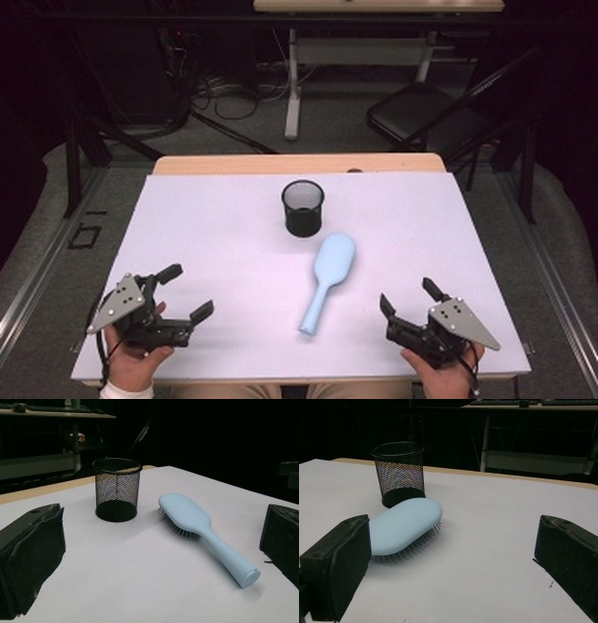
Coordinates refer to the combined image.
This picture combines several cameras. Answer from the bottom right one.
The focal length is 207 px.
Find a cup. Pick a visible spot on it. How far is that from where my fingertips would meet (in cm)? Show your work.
Where the fingertips would meet: pixel (451, 524), depth ≈ 11.2 cm
Cup: pixel (398, 479), depth ≈ 33.1 cm
Ahead = object depth − fingertip depth = 33.1 − 11.2 = 21.9 cm
Right of the fingertips ≈ -6.7 cm
Down from the fingertips ≈ -5.8 cm
Total distance = √(ahead² + right² + down²) = √(21.9² + (-6.7)² + (-5.8)²) = 23.6 cm
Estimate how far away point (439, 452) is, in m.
1.831
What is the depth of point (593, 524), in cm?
31.1
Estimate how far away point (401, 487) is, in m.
0.339
